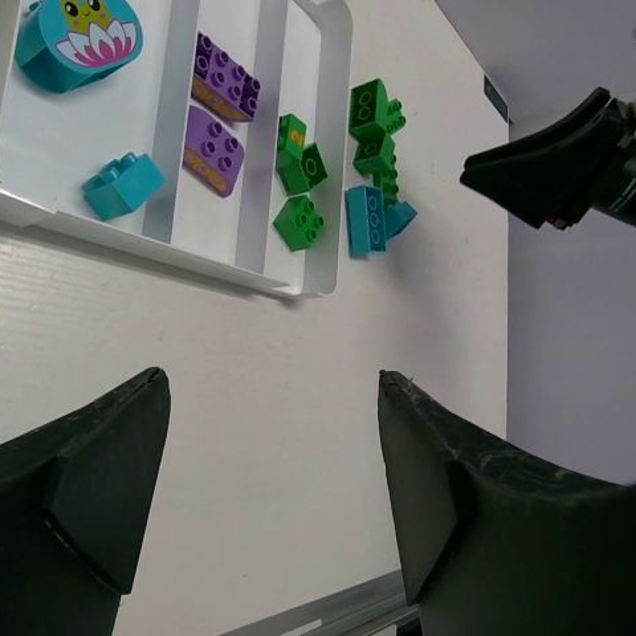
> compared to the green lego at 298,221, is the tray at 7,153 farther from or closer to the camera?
Closer.
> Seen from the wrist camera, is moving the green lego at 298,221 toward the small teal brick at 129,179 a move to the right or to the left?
Left.
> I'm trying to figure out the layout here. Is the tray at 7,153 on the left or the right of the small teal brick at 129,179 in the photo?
Left.
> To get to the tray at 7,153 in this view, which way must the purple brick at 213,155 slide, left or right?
Left.
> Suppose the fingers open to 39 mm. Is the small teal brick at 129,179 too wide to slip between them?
No.
